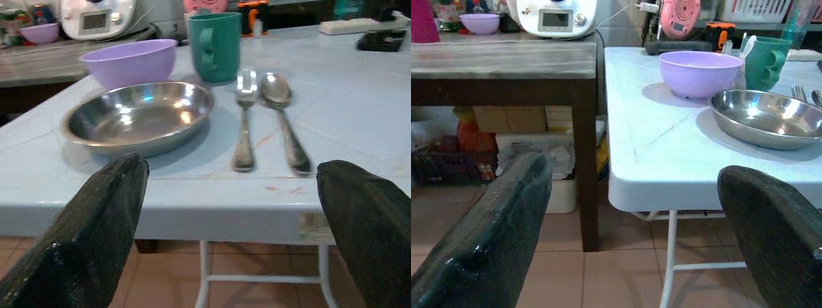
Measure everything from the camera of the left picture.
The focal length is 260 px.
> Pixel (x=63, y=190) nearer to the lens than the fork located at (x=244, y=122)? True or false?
True
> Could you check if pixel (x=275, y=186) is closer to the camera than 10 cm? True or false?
False
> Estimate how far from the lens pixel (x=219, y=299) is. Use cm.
The depth is 83.6 cm.
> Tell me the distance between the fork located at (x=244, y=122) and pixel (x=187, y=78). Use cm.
Somewhere around 21.4 cm.
